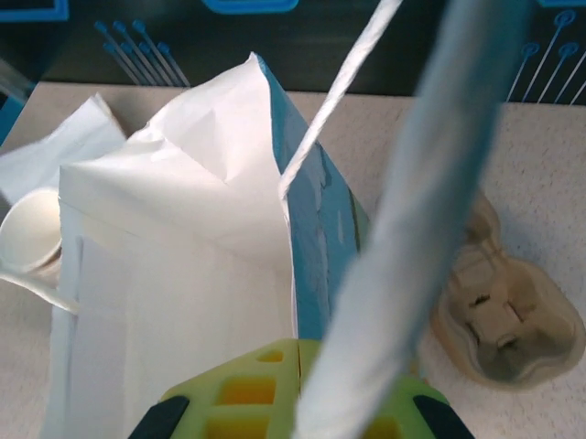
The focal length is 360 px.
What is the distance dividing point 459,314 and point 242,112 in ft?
0.944

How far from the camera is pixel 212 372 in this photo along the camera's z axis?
71 millimetres

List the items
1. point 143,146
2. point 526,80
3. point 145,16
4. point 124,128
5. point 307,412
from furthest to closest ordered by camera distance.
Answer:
1. point 124,128
2. point 145,16
3. point 526,80
4. point 143,146
5. point 307,412

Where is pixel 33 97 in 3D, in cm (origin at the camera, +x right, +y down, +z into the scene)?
(-53.5, -25.8, 72.7)

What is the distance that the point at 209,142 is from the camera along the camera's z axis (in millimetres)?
169

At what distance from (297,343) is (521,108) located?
0.520 metres

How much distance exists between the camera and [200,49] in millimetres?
537

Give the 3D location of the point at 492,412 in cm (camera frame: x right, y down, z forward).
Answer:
(20.0, 19.2, 35.8)

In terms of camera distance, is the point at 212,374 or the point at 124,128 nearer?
the point at 212,374

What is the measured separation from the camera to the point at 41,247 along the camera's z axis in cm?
35.8

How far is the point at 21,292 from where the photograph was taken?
553mm

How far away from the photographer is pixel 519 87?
1.483ft

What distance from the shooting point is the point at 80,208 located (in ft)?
0.565

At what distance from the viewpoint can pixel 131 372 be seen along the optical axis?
17.0 cm

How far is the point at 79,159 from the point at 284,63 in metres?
0.355

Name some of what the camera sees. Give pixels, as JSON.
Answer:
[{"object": "twisted handle", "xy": [421, 210]}]

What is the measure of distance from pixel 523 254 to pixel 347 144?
260 millimetres

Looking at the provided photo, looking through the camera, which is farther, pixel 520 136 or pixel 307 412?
pixel 520 136
